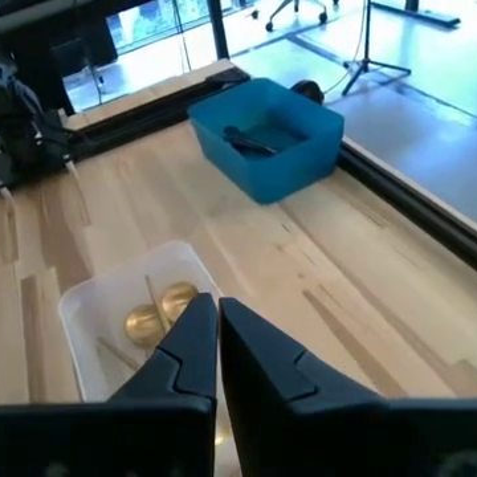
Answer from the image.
### Quick check: the blue bin wider than 80 millimetres? (yes/no)
yes

